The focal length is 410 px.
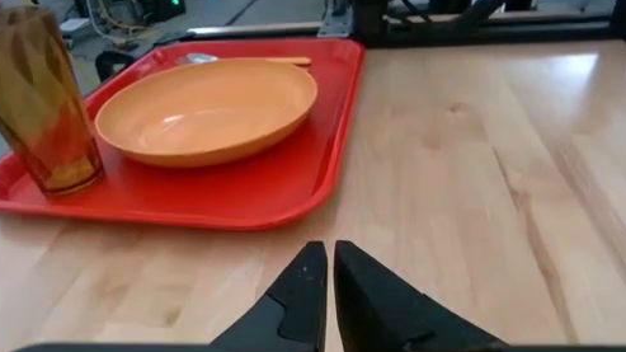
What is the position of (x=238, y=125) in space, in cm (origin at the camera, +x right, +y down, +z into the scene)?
(-8.9, -5.9, 48.3)

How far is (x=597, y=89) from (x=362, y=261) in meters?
0.529

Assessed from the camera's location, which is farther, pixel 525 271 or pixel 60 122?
pixel 60 122

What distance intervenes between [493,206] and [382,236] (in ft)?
0.317

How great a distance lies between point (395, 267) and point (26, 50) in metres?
0.327

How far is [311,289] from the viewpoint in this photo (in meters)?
0.076

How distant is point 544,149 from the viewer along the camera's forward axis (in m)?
0.402

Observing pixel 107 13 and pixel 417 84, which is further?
pixel 107 13

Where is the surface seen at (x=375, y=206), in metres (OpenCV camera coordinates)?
(0.051, 0.026, 0.348)

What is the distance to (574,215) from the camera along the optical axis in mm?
322

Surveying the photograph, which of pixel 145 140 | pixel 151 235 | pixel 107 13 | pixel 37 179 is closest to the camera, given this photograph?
pixel 151 235

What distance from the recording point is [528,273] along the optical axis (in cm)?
27.8

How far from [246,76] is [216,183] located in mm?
217

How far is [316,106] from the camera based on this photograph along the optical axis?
517 millimetres

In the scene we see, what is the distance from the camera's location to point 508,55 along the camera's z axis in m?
0.607

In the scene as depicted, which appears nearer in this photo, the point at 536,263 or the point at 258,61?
the point at 536,263

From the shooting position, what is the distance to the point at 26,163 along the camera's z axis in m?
0.360

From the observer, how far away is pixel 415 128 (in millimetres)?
451

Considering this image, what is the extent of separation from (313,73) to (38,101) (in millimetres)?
369

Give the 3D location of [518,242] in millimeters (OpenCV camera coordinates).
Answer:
(148, 48, 302)

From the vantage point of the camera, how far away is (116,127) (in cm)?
45.6

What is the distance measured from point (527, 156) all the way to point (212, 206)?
0.292 m

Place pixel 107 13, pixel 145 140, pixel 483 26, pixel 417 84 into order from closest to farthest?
pixel 145 140, pixel 417 84, pixel 483 26, pixel 107 13
